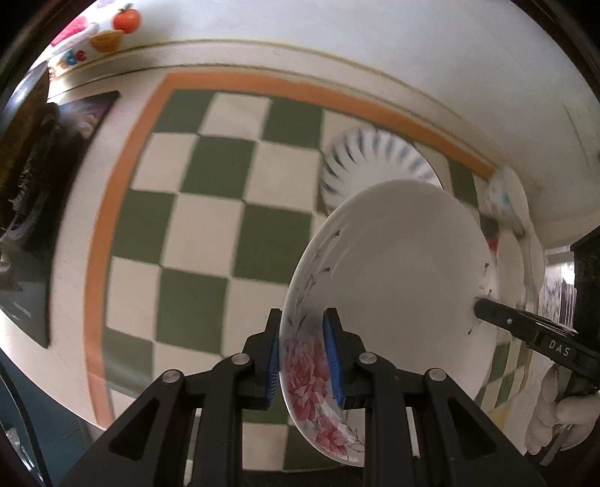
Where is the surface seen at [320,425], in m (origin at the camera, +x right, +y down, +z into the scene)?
(0.009, 0.090, 0.098)

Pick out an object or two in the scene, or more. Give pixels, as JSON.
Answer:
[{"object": "black stove", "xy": [26, 195]}, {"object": "white wall", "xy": [375, 49]}]

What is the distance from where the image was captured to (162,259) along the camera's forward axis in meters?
0.22

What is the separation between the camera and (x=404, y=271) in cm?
14.7

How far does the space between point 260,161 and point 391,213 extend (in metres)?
0.19

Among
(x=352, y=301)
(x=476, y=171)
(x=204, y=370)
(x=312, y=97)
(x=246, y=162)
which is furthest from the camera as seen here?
(x=476, y=171)

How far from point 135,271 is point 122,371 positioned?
0.12 meters

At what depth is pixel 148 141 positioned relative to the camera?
0.743ft

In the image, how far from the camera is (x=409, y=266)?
0.483ft

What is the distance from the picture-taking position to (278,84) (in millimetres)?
277

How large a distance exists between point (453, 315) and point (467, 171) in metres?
0.34

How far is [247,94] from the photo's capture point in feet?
0.87

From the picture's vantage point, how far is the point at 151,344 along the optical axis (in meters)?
0.20

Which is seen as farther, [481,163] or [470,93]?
[481,163]

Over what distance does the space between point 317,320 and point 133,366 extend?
0.768 feet

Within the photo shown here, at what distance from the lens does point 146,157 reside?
0.22m

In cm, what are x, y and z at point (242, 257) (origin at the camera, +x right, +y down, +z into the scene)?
(-6.5, 0.2, 23.6)

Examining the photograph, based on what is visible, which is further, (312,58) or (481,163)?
(481,163)
